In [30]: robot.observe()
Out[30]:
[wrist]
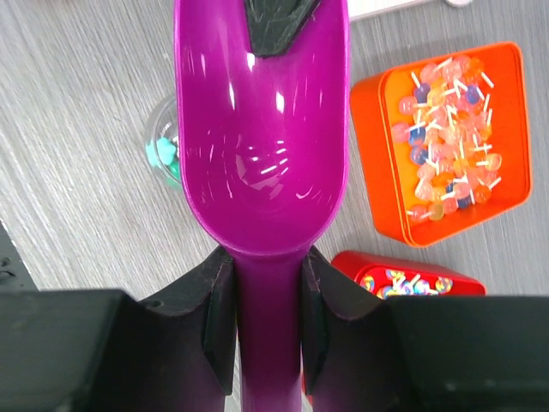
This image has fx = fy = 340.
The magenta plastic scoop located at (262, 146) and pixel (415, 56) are 0.34 m apart.
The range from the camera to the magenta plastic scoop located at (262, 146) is 0.13 m.
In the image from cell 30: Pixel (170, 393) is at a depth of 0.06 m.
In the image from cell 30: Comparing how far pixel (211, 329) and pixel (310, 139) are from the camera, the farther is pixel (310, 139).
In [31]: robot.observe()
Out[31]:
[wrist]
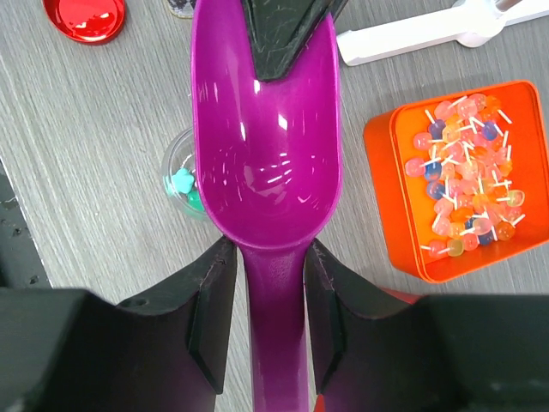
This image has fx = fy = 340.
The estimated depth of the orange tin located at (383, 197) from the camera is 0.37 m.
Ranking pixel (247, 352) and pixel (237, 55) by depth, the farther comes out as pixel (247, 352).
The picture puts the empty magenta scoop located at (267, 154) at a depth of 0.15 m.
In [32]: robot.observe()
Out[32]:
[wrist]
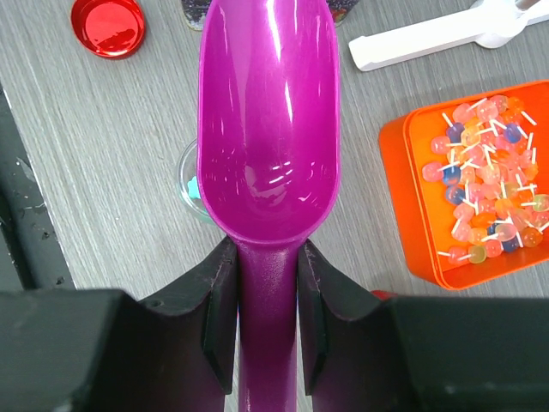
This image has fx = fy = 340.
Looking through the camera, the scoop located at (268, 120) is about 0.15 m away.
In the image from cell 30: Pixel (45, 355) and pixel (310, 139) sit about 0.11 m from each other.
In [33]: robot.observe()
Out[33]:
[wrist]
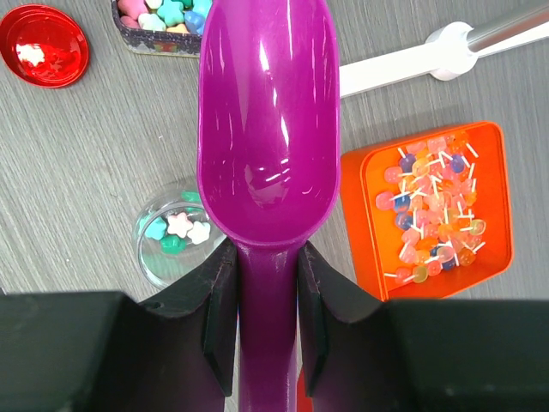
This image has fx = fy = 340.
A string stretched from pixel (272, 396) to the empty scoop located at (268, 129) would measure 0.11 m.
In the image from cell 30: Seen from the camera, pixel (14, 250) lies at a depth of 0.29 m.
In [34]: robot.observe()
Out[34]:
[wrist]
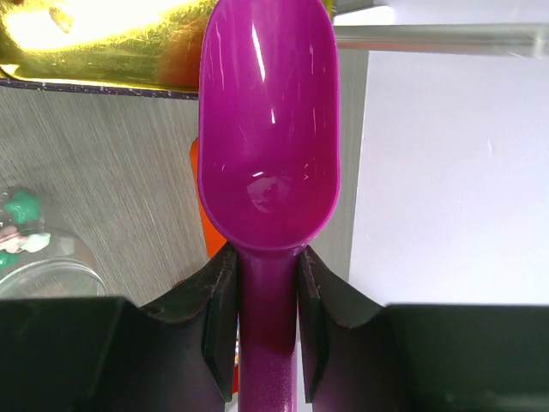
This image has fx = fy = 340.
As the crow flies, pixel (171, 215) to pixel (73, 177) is 0.11 m.
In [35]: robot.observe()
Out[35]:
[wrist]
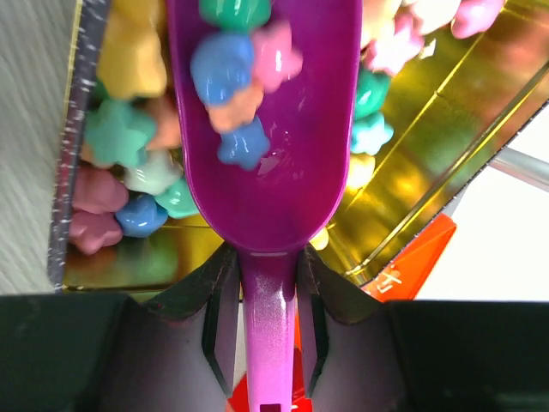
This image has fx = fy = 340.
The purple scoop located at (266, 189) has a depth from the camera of 0.14 m.
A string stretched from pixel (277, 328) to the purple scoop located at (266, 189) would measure 0.06 m.
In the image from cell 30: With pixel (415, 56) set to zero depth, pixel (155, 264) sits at -0.06 m.
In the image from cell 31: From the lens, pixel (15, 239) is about 0.30 m away.
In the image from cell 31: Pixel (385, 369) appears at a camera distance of 0.05 m.
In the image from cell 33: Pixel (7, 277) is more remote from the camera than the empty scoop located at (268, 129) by 0.15 m.
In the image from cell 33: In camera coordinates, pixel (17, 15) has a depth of 0.27 m.
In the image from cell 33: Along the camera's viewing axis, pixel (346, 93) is 0.35 m out.
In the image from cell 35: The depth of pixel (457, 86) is 0.18 m.
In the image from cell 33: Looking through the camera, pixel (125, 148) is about 0.31 m away.
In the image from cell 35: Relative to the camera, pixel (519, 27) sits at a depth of 0.16 m.
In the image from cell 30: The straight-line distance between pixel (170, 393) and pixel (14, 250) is 0.31 m.
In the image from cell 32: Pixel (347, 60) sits 0.36 m from the camera.
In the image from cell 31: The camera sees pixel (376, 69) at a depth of 0.38 m.
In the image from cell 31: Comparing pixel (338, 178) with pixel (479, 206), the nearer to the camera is pixel (338, 178).
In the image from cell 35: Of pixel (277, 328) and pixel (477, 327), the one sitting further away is pixel (277, 328).
